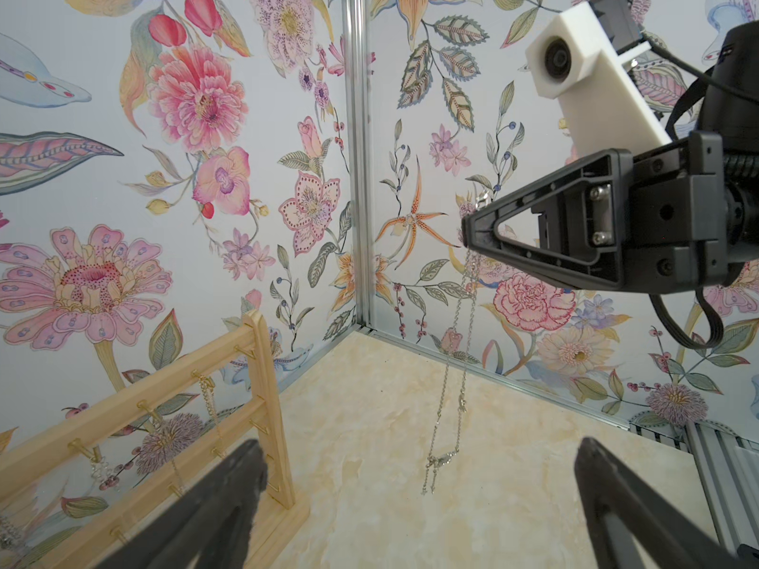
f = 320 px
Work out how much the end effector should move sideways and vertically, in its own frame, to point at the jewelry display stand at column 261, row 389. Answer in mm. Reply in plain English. Go 178 millimetres left and 177 millimetres down.
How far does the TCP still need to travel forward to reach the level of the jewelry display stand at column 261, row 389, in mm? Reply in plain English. 203 millimetres ahead.
